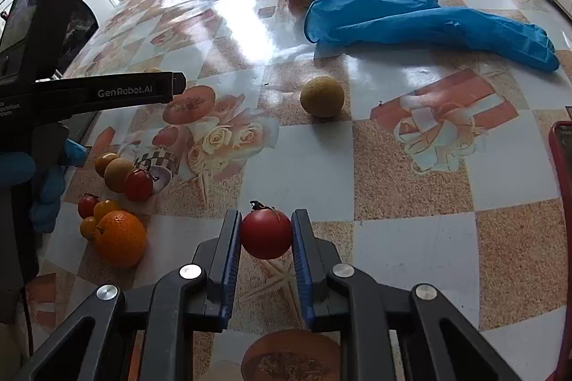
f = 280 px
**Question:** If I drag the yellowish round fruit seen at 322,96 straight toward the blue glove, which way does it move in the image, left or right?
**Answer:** right

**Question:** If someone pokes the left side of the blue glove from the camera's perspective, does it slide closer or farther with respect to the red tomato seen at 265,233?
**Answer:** farther

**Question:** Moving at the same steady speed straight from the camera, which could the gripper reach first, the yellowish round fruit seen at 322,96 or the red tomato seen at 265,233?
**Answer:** the red tomato

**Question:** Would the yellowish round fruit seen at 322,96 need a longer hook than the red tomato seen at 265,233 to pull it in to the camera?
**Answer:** yes

